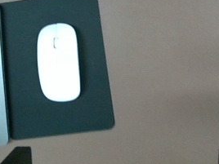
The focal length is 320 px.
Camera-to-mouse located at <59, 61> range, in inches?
18.5 inches

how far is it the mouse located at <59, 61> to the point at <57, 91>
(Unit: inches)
1.7 inches

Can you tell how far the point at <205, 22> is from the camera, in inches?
17.4 inches

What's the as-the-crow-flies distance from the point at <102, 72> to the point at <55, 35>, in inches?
3.5 inches

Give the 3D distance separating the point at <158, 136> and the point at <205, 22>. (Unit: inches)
7.2 inches

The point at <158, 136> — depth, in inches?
18.9 inches

